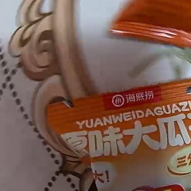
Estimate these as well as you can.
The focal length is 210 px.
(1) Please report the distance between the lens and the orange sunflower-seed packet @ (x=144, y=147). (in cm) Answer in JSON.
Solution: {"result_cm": 8}
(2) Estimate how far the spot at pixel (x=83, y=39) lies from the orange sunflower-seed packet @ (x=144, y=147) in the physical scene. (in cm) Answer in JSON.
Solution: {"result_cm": 6}
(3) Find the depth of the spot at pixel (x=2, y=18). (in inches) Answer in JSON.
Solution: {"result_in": 4}
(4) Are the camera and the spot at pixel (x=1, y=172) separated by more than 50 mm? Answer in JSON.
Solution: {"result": true}
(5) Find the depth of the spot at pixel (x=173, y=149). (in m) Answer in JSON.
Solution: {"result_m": 0.08}
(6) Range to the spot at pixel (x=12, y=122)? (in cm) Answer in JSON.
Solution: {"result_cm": 10}
